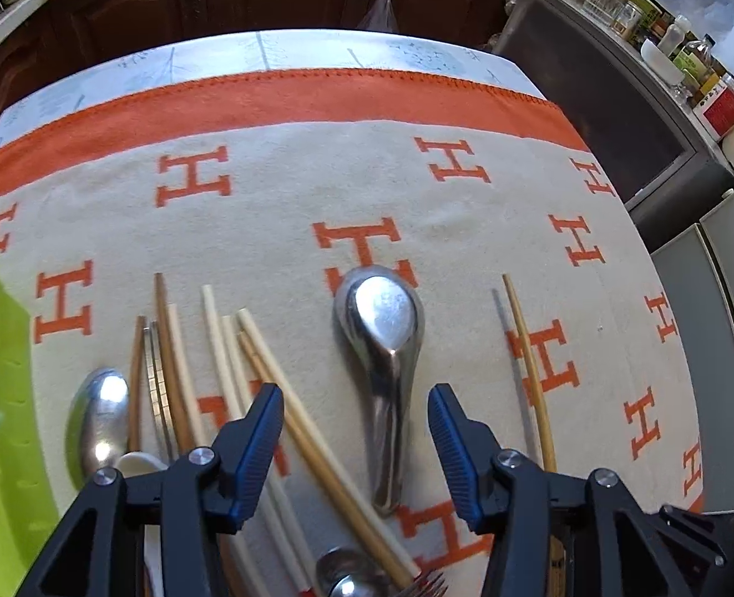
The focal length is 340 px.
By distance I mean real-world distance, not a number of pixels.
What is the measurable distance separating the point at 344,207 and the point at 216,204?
7.3 centimetres

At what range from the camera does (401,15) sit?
61.0 cm

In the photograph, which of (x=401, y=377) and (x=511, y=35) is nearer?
(x=401, y=377)

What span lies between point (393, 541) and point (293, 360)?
9.9 centimetres

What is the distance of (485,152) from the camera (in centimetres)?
23.9

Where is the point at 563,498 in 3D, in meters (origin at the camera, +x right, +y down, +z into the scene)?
(0.050, 0.050, 0.064)

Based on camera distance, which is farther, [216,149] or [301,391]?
[216,149]

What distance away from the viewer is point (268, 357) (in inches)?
5.77

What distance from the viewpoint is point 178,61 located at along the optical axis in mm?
228

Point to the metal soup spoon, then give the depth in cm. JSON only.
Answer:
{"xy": [381, 351], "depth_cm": 14.5}

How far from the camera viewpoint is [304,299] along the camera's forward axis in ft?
0.537

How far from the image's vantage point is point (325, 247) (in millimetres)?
177

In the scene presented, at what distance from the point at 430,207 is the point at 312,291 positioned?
0.092 metres

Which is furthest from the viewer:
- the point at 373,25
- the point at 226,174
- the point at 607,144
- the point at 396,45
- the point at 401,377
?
the point at 373,25

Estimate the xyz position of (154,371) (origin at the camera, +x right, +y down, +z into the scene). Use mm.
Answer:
(-99, 34, 134)

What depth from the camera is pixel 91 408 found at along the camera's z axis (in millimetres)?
115

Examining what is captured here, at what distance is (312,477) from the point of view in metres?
0.133

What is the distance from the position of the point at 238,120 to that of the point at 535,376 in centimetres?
24.9
